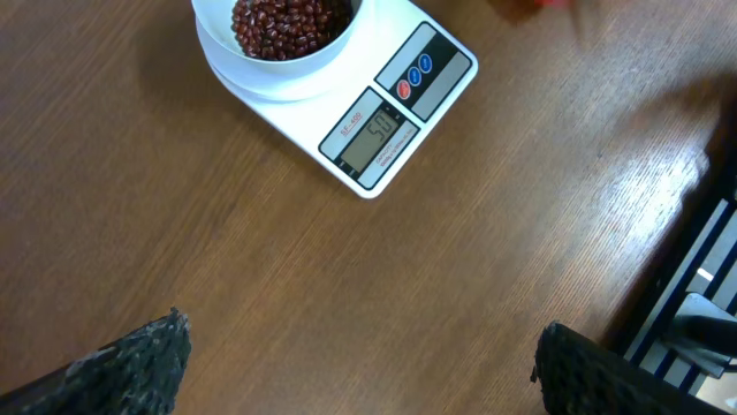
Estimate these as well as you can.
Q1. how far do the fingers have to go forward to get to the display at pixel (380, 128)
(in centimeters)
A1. That'd be 23.3 cm.

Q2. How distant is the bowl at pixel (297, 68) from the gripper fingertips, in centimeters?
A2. 21.6 cm.

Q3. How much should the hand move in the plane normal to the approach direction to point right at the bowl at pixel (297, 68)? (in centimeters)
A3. You'd move 5.0 cm left and 4.5 cm up.

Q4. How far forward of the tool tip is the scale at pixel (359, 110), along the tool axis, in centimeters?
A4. The scale at pixel (359, 110) is 23.8 cm ahead.

